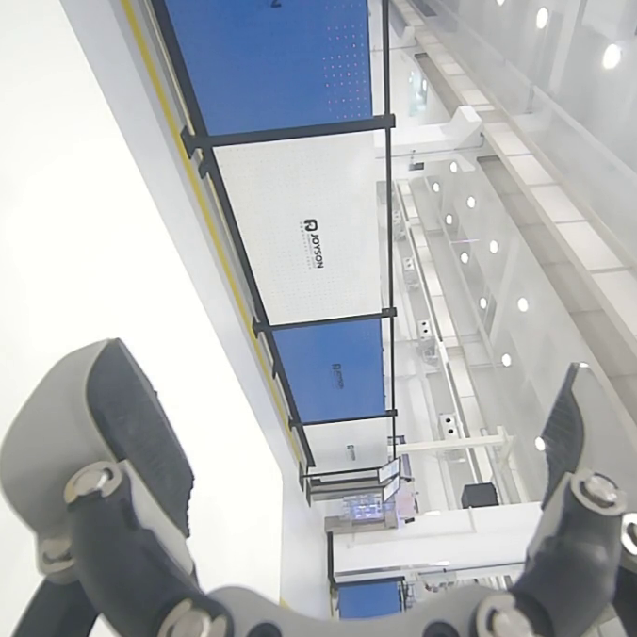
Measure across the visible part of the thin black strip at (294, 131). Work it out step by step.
True size ≈ 99.1 cm
Opposite edges: (193, 143), (394, 120)
Size in pixels = √((394 − 193)² + (143 − 120)²) = 202 px
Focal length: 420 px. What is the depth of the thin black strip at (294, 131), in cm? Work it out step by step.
Depth = focal length × true size ÷ size in pixels = 420 × 99.1 ÷ 202 = 206.0 cm
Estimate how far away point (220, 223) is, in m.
2.310
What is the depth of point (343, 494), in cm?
418.9
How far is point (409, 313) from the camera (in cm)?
639.8
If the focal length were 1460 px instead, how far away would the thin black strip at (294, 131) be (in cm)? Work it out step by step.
Depth = focal length × true size ÷ size in pixels = 1460 × 99.1 ÷ 202 = 716.3 cm
